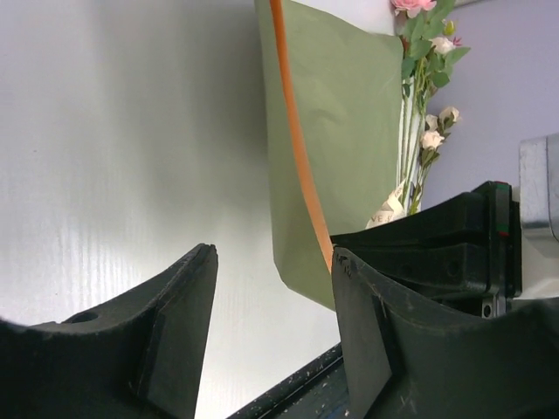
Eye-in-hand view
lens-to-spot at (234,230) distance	12 inches
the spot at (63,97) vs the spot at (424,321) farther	the spot at (63,97)
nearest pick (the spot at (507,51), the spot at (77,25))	the spot at (77,25)
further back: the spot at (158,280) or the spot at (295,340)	the spot at (295,340)
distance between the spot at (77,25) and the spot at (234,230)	7 inches
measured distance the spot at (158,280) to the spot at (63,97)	6 inches
